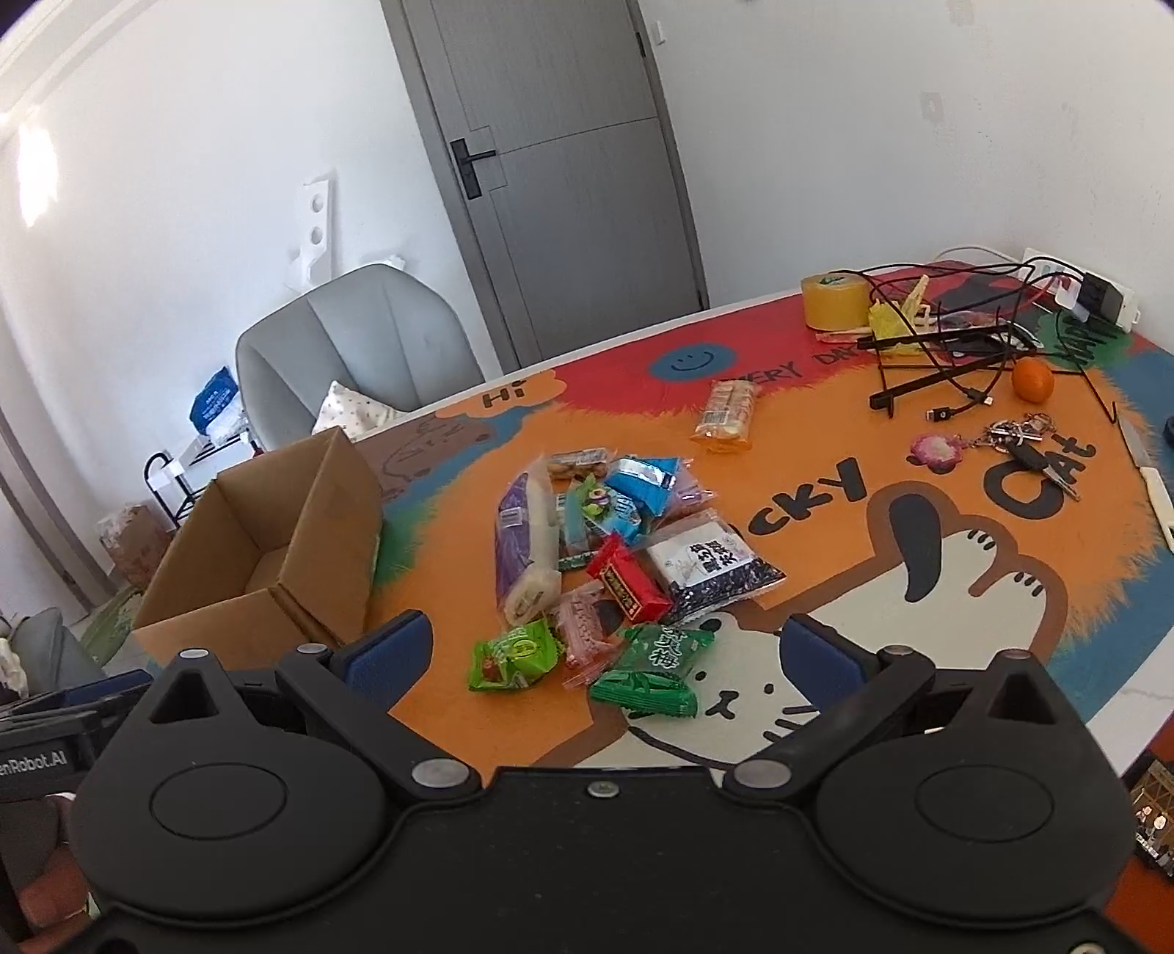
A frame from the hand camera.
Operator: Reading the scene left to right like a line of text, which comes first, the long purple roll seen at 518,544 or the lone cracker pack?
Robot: the long purple roll
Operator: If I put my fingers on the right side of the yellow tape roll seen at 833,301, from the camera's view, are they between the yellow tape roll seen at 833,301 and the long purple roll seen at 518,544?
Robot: no
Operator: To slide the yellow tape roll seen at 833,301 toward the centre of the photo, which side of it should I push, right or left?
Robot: right
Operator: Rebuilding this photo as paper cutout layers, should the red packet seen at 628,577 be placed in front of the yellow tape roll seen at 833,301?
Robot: yes
